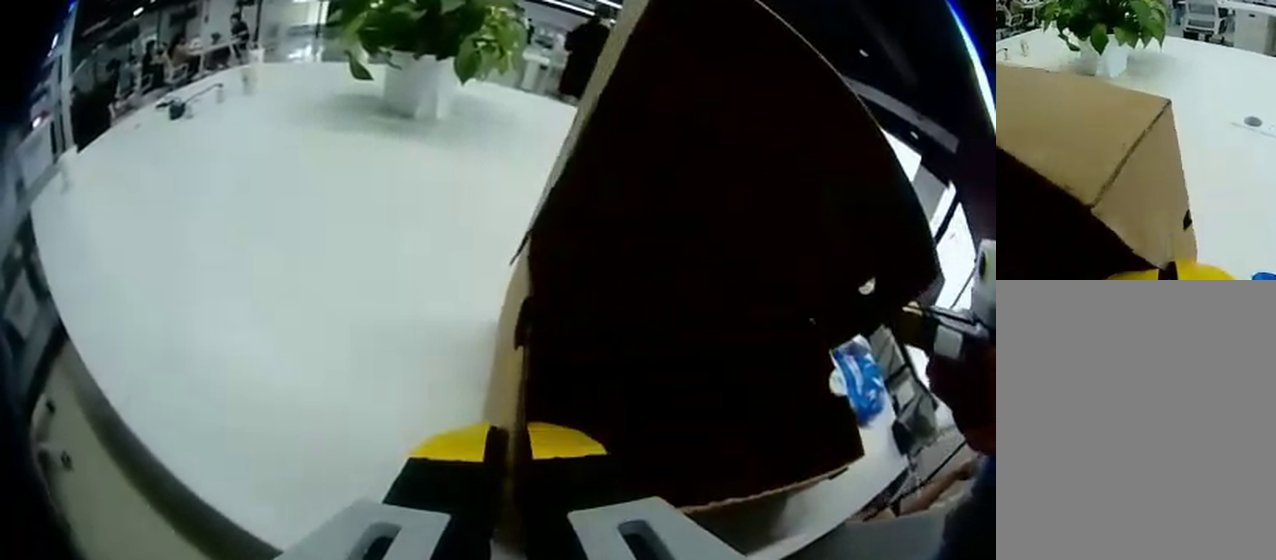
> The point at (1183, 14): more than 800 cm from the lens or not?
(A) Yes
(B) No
B
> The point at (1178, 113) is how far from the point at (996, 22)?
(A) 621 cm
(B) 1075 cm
A
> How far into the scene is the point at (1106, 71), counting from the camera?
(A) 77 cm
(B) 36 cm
A
